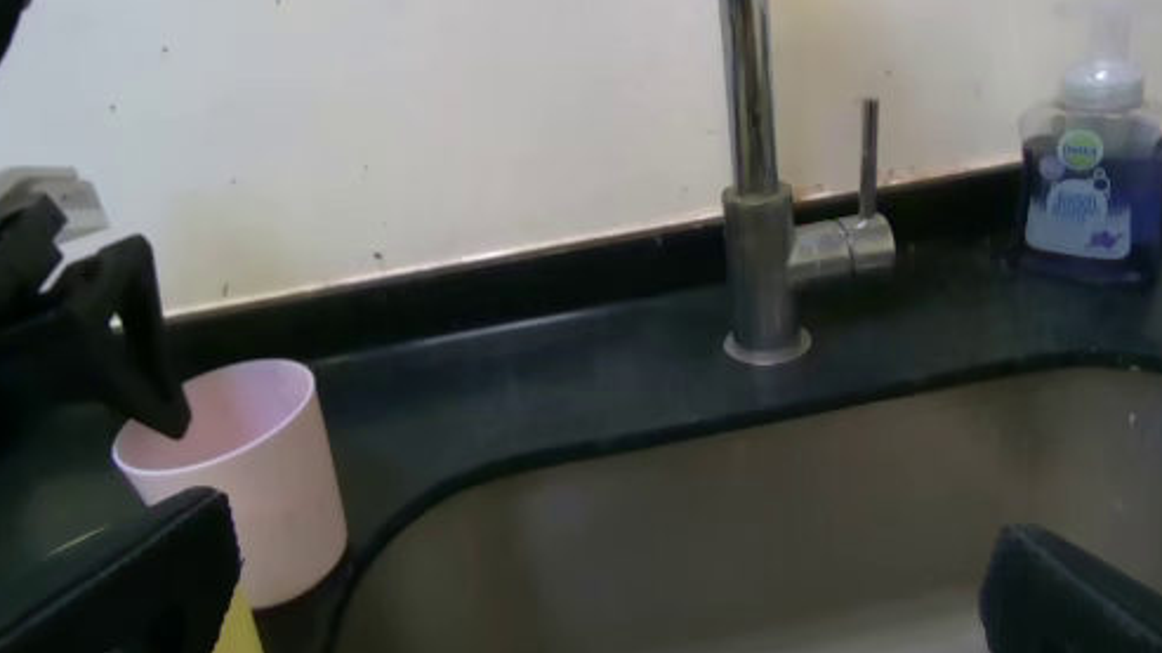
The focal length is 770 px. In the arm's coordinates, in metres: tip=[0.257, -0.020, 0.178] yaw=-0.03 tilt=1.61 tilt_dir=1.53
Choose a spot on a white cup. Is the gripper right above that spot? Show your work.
White cup: at (248, 453)
Going straight down, the gripper lands: below the picture
Offset right in the picture ~ -0.161 m
Offset up in the picture ~ 0.160 m
Picture right, in the arm's axes = (cos(yaw), sin(yaw)) = (cos(-0.03), sin(-0.03)) = (1.000, -0.030)
Picture up, in the arm's axes = (-sin(yaw), cos(yaw)) = (0.030, 1.000)
Move = offset right * picture right + offset up * picture up = -0.161 * (1.000, -0.030) + 0.160 * (0.030, 1.000) = (-0.156, 0.165) m
Target = tip + move = (0.257, -0.020) + (-0.156, 0.165) = (0.101, 0.145) m
Distance to move = sqrt((-0.156)**2 + 0.165**2) = 0.227 m
Lined up (within 0.02 m)? 0.227 >= 0.02, so no
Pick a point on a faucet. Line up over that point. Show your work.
Faucet: at (783, 255)
Going straight down, the gripper lands: below the picture
Offset right in the picture ~ 0.070 m
Offset up in the picture ~ 0.316 m
Picture right, in the arm's axes = (cos(yaw), sin(yaw)) = (cos(-0.03), sin(-0.03)) = (1.000, -0.030)
Picture up, in the arm's axes = (-sin(yaw), cos(yaw)) = (0.030, 1.000)
Move = offset right * picture right + offset up * picture up = 0.070 * (1.000, -0.030) + 0.316 * (0.030, 1.000) = (0.079, 0.314) m
Target = tip + move = (0.257, -0.020) + (0.079, 0.314) = (0.336, 0.294) m
Distance to move = sqrt(0.079**2 + 0.314**2) = 0.324 m
Already lined up (within 0.02 m)? 0.324 >= 0.02, so no
